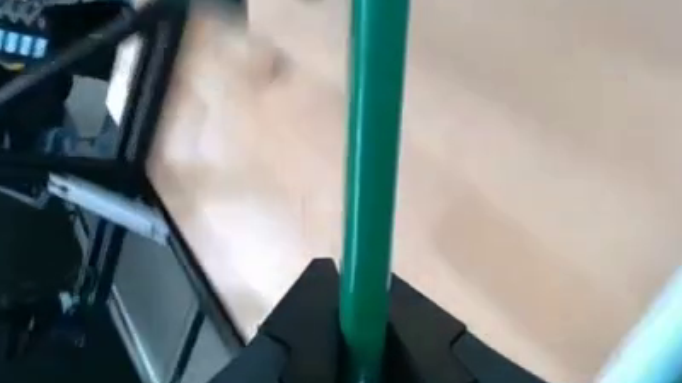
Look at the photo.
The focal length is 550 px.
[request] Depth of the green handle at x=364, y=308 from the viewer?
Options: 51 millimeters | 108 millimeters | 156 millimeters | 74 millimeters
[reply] 74 millimeters
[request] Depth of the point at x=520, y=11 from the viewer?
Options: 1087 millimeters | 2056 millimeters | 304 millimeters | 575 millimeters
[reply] 304 millimeters
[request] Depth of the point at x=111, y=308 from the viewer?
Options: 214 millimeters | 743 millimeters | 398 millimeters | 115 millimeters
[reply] 743 millimeters
